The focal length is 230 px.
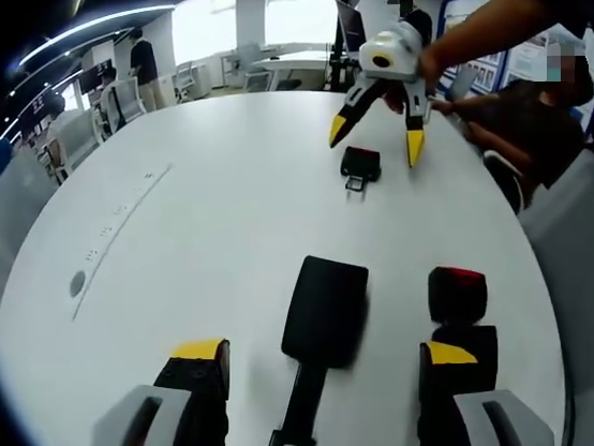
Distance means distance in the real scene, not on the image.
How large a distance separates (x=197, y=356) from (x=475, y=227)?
0.293 meters

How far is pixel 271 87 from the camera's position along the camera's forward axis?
179.1 centimetres

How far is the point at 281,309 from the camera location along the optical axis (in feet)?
0.547

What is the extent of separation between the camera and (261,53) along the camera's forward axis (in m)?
2.052

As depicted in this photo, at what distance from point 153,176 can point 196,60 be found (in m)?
4.515

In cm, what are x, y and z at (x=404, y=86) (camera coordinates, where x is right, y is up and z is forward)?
(14.0, 19.0, 24.3)

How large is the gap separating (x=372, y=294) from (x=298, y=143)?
26.5 cm

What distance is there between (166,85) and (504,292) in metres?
3.852

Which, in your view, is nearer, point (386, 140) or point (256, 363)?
point (256, 363)

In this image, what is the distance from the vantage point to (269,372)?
5.23 inches

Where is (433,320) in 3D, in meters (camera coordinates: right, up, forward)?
(0.107, -0.077, 0.144)

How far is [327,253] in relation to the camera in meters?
0.201

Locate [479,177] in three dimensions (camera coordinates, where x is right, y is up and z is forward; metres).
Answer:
(0.300, 0.082, 0.282)

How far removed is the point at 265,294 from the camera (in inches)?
6.96

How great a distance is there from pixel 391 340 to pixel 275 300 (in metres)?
0.096

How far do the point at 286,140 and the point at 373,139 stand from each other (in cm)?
14.7

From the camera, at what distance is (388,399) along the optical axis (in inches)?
4.36

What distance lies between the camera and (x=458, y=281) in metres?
0.137

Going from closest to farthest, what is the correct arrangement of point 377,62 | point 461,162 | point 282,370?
point 282,370
point 377,62
point 461,162

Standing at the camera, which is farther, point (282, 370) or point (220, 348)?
point (282, 370)

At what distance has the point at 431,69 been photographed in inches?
8.43

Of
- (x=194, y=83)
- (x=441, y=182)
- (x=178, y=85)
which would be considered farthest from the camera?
(x=194, y=83)

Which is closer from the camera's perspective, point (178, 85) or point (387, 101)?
point (387, 101)
